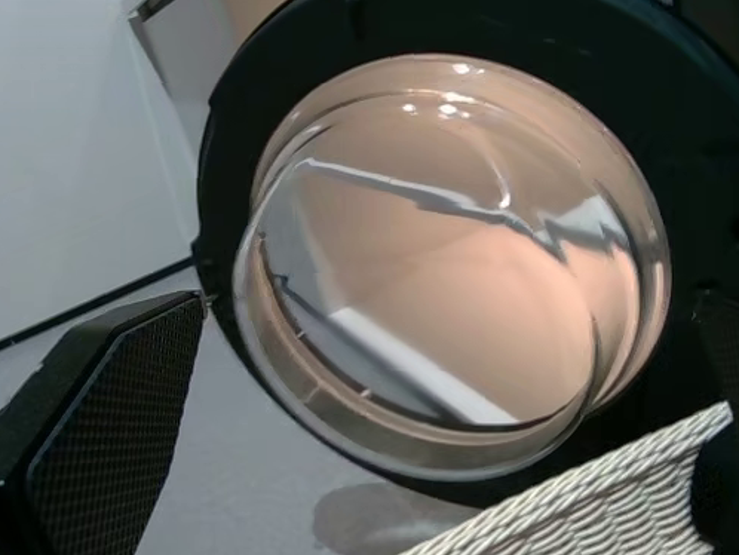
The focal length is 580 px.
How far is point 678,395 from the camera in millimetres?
372

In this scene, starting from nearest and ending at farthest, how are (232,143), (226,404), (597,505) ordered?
(597,505) → (232,143) → (226,404)

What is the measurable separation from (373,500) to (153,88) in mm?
1185

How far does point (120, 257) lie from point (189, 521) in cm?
94.5

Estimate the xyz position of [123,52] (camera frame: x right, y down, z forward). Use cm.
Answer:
(-60.5, -55.5, 141.8)

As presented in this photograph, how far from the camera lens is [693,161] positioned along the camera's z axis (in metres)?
0.301

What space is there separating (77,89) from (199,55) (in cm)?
48.4

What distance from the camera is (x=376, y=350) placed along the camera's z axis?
0.402 metres

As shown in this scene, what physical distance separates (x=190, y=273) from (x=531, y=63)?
143.9 cm

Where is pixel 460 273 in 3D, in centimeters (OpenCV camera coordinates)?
(5.5, -0.2, 34.8)

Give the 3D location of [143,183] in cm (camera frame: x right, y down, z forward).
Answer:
(-59.7, -24.9, 153.9)

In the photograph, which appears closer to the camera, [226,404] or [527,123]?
[527,123]

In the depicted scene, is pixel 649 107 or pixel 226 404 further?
pixel 226 404

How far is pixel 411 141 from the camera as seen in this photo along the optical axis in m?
0.324

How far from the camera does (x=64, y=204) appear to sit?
1.464 meters

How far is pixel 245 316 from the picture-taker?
384 mm

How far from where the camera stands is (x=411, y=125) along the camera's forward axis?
321 mm

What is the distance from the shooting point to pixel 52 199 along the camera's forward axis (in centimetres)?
144.7

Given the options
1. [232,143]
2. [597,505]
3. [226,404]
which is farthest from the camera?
[226,404]

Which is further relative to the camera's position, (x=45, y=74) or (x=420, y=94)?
(x=45, y=74)

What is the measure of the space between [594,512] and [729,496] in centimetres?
6.5

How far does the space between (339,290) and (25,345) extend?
4.579 ft

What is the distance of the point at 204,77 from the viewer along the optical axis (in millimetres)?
1137
